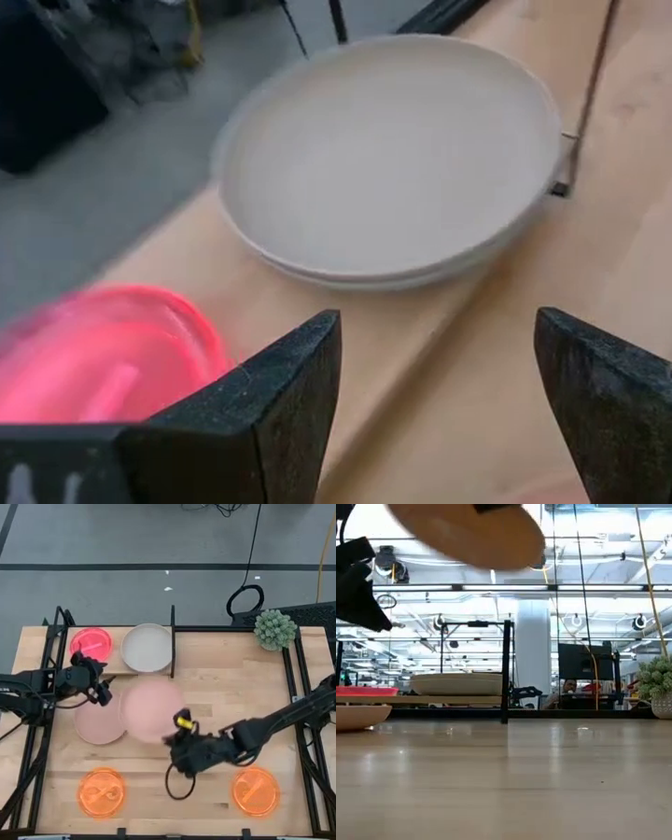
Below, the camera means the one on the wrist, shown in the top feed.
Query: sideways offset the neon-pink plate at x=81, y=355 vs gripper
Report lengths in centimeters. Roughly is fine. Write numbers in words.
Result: Eighteen centimetres to the left.
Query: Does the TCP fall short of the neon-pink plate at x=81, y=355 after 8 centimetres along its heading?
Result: Yes.
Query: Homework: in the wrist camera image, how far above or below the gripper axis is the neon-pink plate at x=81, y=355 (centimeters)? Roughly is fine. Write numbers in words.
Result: Seven centimetres down.
